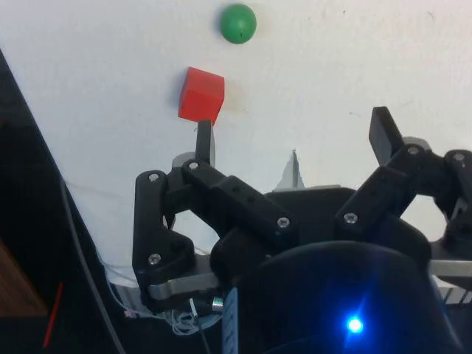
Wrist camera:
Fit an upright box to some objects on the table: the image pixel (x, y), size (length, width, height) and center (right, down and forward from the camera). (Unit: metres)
- green ball: [238, 23]; [0.038, 0.037, 0.040]; [0.003, -0.184, 0.532] m
- red cube: [202, 94]; [0.053, 0.050, 0.051]; [-0.046, -0.110, 0.597] m

